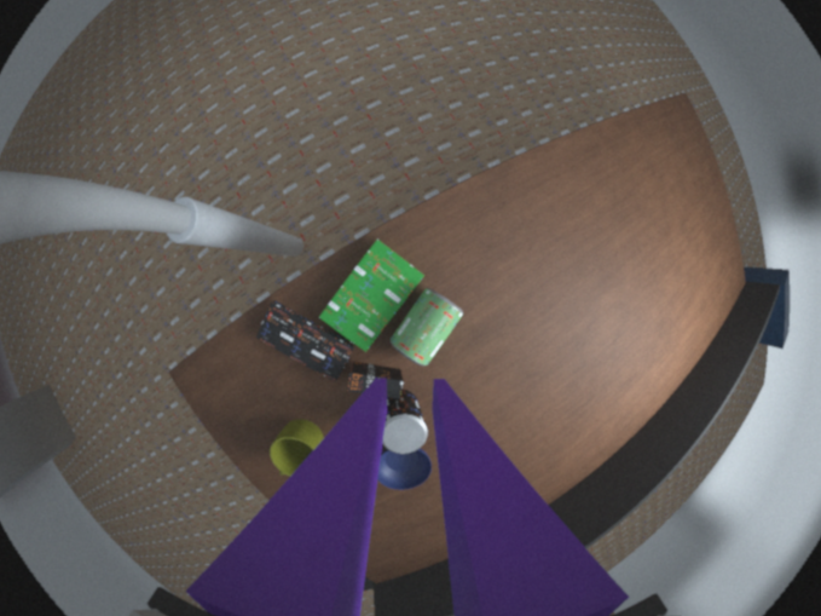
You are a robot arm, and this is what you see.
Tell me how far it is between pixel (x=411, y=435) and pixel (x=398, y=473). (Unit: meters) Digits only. 0.192
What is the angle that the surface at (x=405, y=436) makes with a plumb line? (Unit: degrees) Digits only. 90
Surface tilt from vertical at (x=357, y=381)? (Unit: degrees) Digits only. 89
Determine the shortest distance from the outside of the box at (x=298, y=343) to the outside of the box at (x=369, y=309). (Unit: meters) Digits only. 0.008
